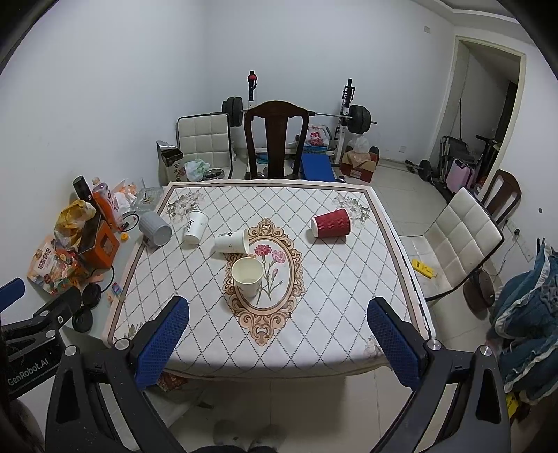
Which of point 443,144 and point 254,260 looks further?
point 443,144

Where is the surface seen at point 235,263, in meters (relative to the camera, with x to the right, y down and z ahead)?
(-0.101, 0.065, 0.505)

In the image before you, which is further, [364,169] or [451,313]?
[364,169]

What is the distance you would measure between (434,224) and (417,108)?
212.0 centimetres

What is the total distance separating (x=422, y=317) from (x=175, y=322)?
647mm

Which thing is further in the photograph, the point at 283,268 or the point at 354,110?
the point at 354,110

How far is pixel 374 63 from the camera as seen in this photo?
1.673m

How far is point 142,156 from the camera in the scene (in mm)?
978

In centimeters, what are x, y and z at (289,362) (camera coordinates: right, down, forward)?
(2.8, 28.7, 42.9)

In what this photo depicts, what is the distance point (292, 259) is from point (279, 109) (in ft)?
3.556

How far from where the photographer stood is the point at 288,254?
0.641 m

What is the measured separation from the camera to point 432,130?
7.300ft

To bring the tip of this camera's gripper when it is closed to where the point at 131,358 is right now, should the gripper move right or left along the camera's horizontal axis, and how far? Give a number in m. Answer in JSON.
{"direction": "left", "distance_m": 0.062}

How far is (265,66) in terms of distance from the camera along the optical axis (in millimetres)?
1767

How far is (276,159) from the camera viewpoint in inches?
56.63

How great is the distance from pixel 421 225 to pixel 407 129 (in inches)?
57.28

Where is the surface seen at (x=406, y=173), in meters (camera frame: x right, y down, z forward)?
(1.884, -0.928, 2.628)

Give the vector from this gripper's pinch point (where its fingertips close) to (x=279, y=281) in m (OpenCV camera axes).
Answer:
(0.004, 0.084, 0.448)

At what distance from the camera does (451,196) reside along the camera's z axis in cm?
215.0

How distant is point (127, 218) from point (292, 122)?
6.977 feet

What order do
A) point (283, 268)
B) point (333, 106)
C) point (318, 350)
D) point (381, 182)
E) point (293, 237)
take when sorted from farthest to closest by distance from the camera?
point (381, 182) > point (333, 106) > point (293, 237) > point (283, 268) > point (318, 350)

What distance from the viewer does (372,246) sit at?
673mm

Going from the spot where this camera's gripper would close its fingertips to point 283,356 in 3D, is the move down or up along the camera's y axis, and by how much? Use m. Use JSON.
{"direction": "down", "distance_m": 0.239}

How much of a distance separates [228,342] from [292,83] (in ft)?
8.041

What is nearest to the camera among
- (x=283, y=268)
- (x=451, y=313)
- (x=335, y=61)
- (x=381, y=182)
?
(x=283, y=268)

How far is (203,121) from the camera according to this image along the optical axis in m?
1.350

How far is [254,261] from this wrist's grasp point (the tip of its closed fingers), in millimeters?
388
